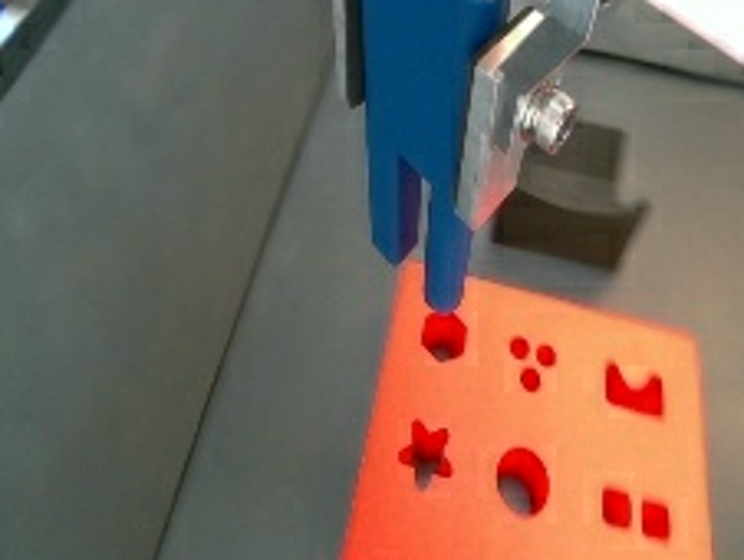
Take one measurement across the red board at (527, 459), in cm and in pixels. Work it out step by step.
Physical size ≈ 23.3 cm
Edge pixels: (363, 459), (702, 459)
Size in the image = 702 - 363 = 339 px
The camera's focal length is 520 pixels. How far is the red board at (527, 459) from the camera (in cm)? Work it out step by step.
Depth = focal length · physical size / size in the image = 520 · 23.3 / 339 = 35.7 cm
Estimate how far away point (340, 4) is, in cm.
13.4
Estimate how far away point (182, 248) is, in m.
0.423
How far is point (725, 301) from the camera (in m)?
0.462
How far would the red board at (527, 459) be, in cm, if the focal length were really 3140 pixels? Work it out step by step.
Depth = focal length · physical size / size in the image = 3140 · 23.3 / 339 = 215.8 cm
